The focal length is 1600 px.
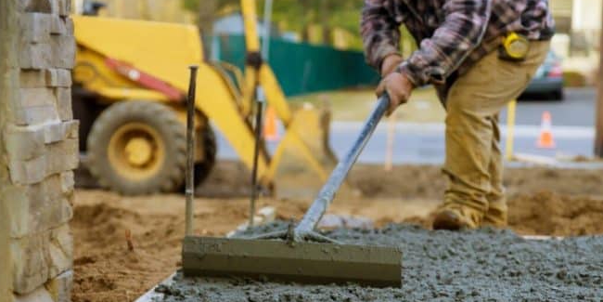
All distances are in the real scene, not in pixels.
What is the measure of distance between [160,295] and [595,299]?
5.15 feet

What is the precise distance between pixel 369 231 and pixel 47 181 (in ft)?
11.1

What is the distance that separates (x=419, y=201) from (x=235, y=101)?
6.54 ft

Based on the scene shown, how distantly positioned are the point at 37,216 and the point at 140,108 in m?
10.1

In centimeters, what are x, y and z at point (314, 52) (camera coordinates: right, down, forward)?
(34, -265, 4319)

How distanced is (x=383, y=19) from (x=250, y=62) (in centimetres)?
614

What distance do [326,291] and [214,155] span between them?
32.7 ft

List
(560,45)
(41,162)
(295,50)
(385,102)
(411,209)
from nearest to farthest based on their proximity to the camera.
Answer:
(41,162) < (385,102) < (411,209) < (295,50) < (560,45)

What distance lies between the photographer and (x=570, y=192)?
50.8 ft

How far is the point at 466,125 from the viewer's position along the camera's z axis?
8.44 metres

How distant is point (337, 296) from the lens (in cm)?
571

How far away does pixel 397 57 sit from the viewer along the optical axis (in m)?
8.51

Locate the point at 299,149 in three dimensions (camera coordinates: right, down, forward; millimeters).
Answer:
(-21, -17, 14815)

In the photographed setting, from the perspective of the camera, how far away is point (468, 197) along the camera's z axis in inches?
338

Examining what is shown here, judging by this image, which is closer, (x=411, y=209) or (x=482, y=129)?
(x=482, y=129)

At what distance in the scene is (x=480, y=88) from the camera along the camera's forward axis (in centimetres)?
847

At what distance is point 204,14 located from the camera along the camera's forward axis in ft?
131

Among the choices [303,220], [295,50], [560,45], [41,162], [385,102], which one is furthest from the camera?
[560,45]

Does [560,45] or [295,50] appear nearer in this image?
[295,50]

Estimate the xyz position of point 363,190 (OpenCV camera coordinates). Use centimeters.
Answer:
(62, 39, 1613)

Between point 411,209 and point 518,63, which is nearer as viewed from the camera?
point 518,63

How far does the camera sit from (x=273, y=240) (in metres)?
6.16

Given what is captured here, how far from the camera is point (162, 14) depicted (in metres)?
65.1
